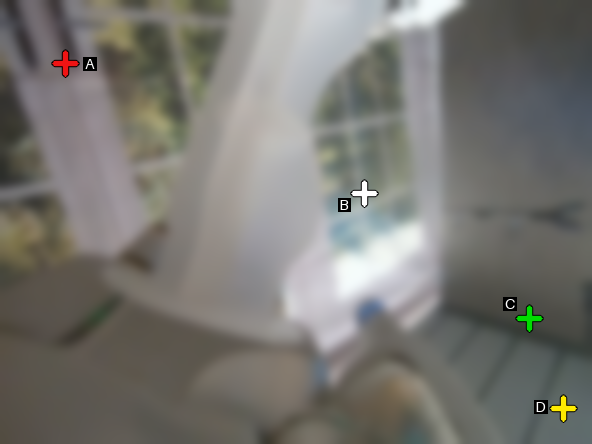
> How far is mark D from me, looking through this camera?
1.41 m
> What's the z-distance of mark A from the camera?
0.35 m
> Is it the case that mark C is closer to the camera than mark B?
no
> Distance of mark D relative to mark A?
2.16 m
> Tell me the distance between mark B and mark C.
1.79 m
